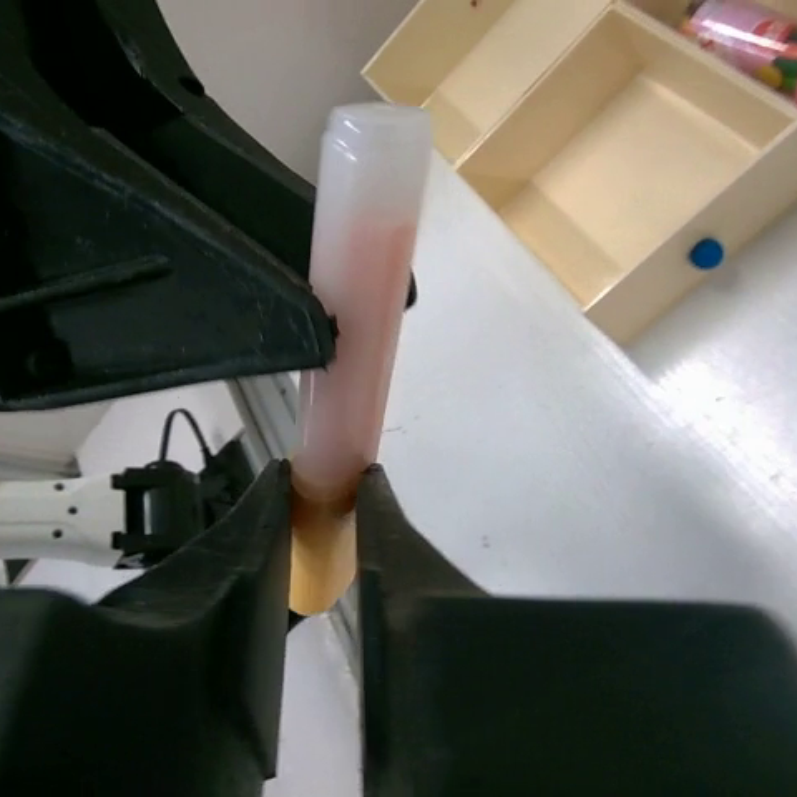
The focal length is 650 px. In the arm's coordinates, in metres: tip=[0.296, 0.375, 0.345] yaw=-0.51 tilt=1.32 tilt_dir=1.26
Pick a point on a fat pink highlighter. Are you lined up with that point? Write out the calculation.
Fat pink highlighter: pixel (759, 30)
Going straight down, the gripper lands at: (683, 588)
Gap right in the picture: about 0.113 m
Gap up in the picture: about 0.313 m
Picture right, in the arm's axes = (cos(yaw), sin(yaw)) = (cos(-0.51), sin(-0.51)) = (0.873, -0.488)
Picture up, in the arm's axes = (-sin(yaw), cos(yaw)) = (0.488, 0.873)
Move = gap right * picture right + gap up * picture up = 0.113 * (0.873, -0.488) + 0.313 * (0.488, 0.873) = (0.251, 0.218) m
New position = tip + move = (0.296, 0.375) + (0.251, 0.218) = (0.547, 0.593) m
Distance to move = sqrt(0.251^2 + 0.218^2) = 0.332 m
Lined up (within 0.02 m)? 0.332 >= 0.02, so no
